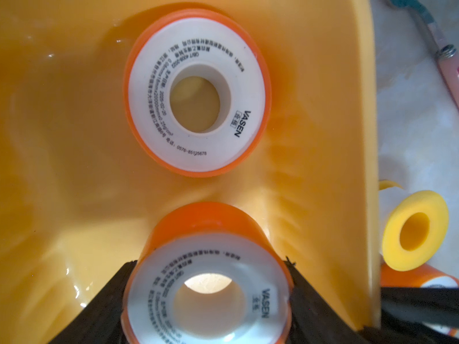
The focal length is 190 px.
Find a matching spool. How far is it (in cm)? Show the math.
Pixel: (412, 214)
Endpoints: (413, 193), (414, 268)
Size in the image = sqrt((414 - 413)**2 + (268 - 193)**2) = 75 px
Real size ~ 5.6 cm
Depth = focal length * real size / size in the image = 190 * 5.6 / 75 = 14.2 cm
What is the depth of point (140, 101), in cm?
8.9
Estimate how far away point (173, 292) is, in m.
0.068
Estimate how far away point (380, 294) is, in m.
0.092
